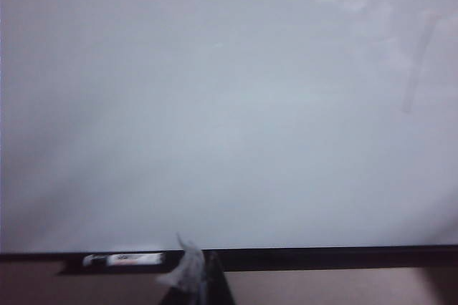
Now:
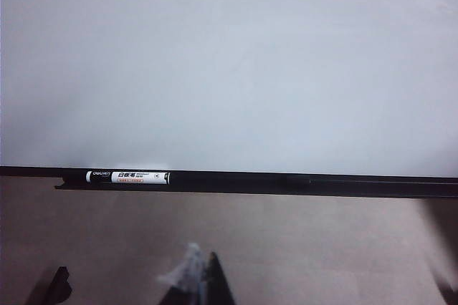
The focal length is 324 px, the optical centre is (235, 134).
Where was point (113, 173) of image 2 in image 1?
[110, 256]
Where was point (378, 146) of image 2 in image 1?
[350, 221]
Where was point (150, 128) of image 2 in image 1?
[144, 214]
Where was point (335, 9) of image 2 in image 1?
[301, 115]
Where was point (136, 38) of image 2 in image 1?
[133, 141]
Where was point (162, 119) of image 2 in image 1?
[155, 206]
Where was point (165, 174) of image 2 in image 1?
[159, 254]
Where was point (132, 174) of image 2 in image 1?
[128, 256]
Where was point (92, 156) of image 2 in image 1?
[91, 240]
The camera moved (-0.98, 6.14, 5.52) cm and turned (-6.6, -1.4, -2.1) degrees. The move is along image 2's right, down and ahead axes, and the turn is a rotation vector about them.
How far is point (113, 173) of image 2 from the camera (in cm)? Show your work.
In image 1: (110, 256)
Lens distortion: small
Corrected for the turn = (110, 256) rotated by (6.6, 1.4, 2.1) degrees = (120, 210)
Shift in y = 210 - 173 = 37 px
Pixels from centre = 210 - 134 = 76 px
Depth = (focal length * move down - pixels from centre * move ahead) / shift = (324 * 6.14 - 76 * 5.52) / 37 = (1989.36 - 419.52) / 37 = 1569.84 / 37 = 42.4 cm
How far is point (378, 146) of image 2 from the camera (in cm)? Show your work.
In image 1: (350, 221)
Lens distortion: small
Corrected for the turn = (350, 221) rotated by (6.6, 1.4, 2.1) degrees = (353, 187)
Shift in y = 187 - 146 = 41 px
Pixels from centre = 187 - 134 = 53 px
Depth = (focal length * move down - pixels from centre * move ahead) / shift = (324 * 6.14 - 53 * 5.52) / 41 = (1989.36 - 292.56) / 41 = 1696.8 / 41 = 41.4 cm
